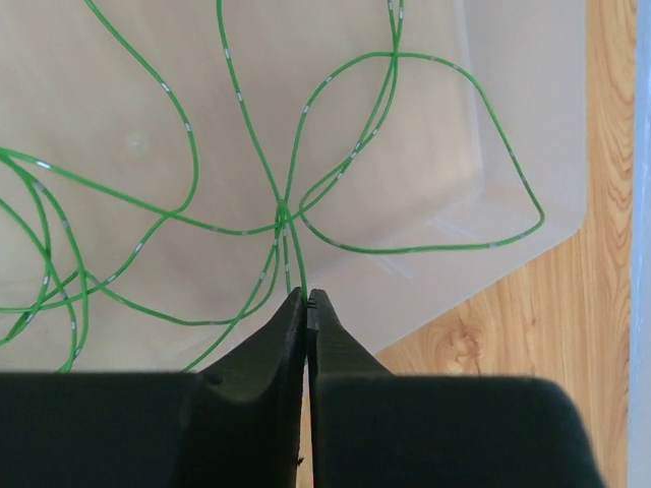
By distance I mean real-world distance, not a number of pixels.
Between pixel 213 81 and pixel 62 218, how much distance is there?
6.9cm

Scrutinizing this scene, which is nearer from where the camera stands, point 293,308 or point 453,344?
point 293,308

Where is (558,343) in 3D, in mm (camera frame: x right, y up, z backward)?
(165, -70, -308)

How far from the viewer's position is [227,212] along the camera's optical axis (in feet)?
0.558

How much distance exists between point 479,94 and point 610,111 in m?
0.107

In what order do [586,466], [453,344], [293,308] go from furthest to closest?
[453,344] → [293,308] → [586,466]

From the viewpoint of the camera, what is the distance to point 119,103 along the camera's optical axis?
0.465ft

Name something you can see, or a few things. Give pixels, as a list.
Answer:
- green cables [285,214]

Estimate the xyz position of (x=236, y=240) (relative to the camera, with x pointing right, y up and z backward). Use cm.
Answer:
(-3.6, 0.1, -17.5)

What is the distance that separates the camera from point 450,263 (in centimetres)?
18.3

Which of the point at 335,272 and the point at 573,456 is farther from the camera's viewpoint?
the point at 335,272

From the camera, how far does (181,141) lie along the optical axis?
0.154 metres

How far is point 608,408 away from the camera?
14.90 inches

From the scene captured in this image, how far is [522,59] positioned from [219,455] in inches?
7.04

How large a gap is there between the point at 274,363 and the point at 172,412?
0.054 m

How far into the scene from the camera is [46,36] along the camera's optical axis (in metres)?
0.128

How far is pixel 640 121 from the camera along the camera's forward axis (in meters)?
0.259

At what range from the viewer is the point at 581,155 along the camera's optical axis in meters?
0.164
